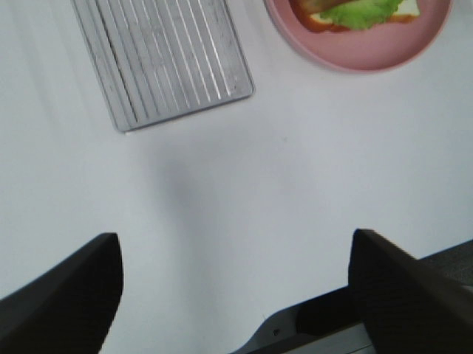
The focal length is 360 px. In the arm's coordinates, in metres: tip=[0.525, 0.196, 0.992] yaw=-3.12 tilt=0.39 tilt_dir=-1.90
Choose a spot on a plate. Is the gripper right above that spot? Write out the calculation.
Plate: pixel (383, 47)
Where the gripper would land: (194, 192)
Error right in the image ≈ 0.205 m
Error up in the image ≈ 0.161 m
Image right, in the arm's axes = (cos(yaw), sin(yaw)) = (cos(-3.12), sin(-3.12)) = (-1.000, -0.022)
Image up, in the arm's axes = (-sin(yaw), cos(yaw)) = (0.022, -1.000)
Move = error right × image right + error up × image up = 0.205 × (-1.000, -0.022) + 0.161 × (0.022, -1.000) = (-0.201, -0.166) m
Target = tip + move = (0.525, 0.196) + (-0.201, -0.166) = (0.324, 0.030) m
Length of the move = √((-0.201)² + (-0.166)²) = 0.261 m
Lined up (within 0.02 m)? 0.261 ≥ 0.02, so no
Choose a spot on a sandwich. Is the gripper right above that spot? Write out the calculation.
Sandwich: pixel (319, 15)
Where the gripper would land: (194, 192)
Error right in the image ≈ 0.125 m
Error up in the image ≈ 0.184 m
Image right, in the arm's axes = (cos(yaw), sin(yaw)) = (cos(-3.12), sin(-3.12)) = (-1.000, -0.022)
Image up, in the arm's axes = (-sin(yaw), cos(yaw)) = (0.022, -1.000)
Move = error right × image right + error up × image up = 0.125 × (-1.000, -0.022) + 0.184 × (0.022, -1.000) = (-0.121, -0.187) m
Target = tip + move = (0.525, 0.196) + (-0.121, -0.187) = (0.404, 0.009) m
Length of the move = √((-0.121)² + (-0.187)²) = 0.223 m
Lined up (within 0.02 m)? 0.223 ≥ 0.02, so no
